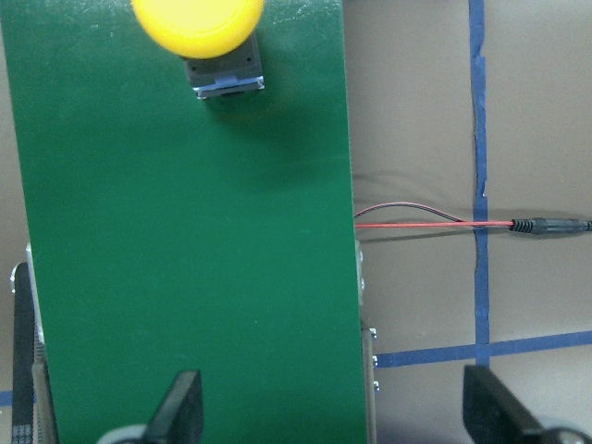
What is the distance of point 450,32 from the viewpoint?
0.272 m

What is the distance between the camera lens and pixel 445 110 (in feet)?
0.909

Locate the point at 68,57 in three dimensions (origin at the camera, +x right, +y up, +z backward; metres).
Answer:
(-0.100, 0.072, -0.188)

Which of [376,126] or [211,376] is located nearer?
[211,376]

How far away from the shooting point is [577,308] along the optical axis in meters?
0.299

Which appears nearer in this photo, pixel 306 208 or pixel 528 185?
pixel 306 208

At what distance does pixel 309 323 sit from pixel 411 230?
0.110m

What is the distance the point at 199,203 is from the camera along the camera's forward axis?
20.0cm

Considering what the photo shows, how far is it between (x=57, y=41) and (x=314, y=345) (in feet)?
0.594

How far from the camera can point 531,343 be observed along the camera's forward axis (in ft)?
0.981

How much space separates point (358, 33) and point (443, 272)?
0.164m

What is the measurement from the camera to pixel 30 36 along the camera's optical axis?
18.6 centimetres

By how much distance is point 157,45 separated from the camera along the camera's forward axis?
0.626ft

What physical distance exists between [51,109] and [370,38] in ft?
0.607

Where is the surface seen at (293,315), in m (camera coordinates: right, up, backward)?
(-0.002, -0.046, -0.209)

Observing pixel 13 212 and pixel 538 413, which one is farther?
pixel 538 413

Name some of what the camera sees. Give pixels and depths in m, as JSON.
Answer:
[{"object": "yellow button", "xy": [197, 27], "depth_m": 0.126}]

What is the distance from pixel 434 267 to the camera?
28.7cm
